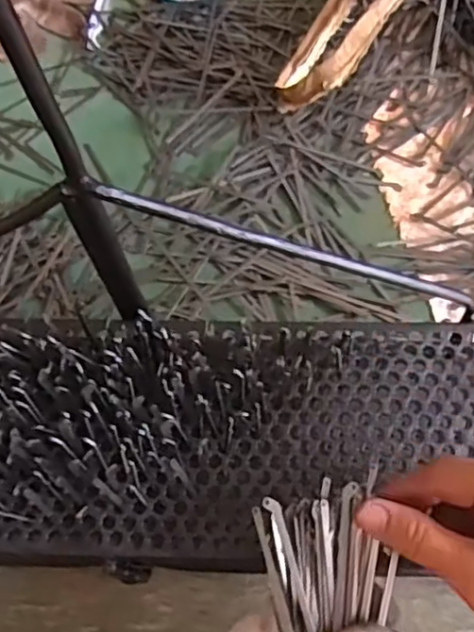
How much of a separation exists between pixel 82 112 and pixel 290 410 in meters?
0.385

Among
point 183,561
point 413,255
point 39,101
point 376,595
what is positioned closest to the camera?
point 39,101

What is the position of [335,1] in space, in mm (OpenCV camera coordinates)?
(94, -300, 607)

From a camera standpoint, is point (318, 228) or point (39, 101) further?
point (318, 228)

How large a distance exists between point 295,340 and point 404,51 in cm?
36.0

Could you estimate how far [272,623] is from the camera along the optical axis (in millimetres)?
319

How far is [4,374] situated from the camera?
376 millimetres

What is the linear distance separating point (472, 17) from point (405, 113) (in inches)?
4.76

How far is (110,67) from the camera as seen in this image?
0.631 metres

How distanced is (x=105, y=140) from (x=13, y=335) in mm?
277

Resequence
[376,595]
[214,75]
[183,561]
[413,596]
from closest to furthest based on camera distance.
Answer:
1. [376,595]
2. [183,561]
3. [413,596]
4. [214,75]

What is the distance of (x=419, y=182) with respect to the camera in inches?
21.84

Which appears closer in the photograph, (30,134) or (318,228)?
(318,228)

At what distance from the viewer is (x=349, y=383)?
39.5cm

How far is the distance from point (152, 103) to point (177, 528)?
1.308ft

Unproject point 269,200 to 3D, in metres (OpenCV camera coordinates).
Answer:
(0.028, -0.100, 0.557)

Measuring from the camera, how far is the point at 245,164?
56.7 cm

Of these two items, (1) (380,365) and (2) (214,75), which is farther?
(2) (214,75)

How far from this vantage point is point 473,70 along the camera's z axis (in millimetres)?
596

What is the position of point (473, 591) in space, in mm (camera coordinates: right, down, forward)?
(100, 117, 281)

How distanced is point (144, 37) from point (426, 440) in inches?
18.74

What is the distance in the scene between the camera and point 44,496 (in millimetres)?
386

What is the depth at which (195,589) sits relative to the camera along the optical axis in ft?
1.427
